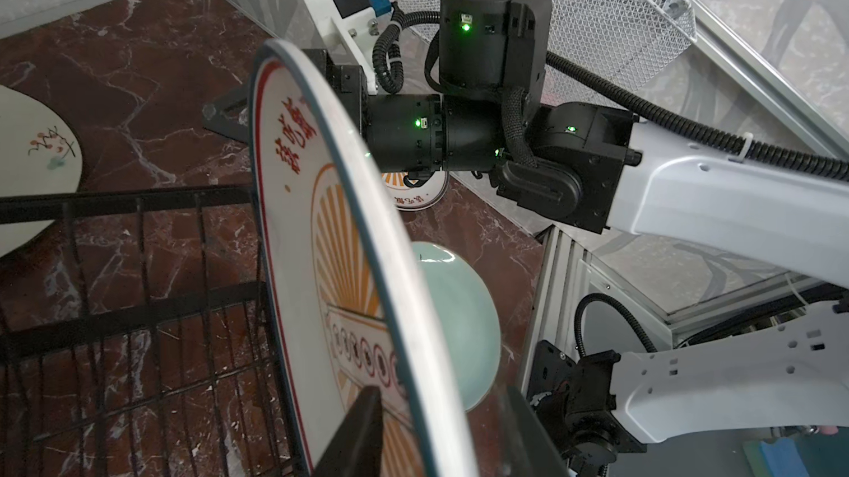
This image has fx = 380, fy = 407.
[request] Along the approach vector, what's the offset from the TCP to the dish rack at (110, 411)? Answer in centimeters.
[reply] Around 13.4 centimeters forward.
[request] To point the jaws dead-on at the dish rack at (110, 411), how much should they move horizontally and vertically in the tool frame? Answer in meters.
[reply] You'd move 0.268 meters to the left and 0.198 meters down.
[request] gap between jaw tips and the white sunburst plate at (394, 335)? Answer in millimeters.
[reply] approx 40 millimeters
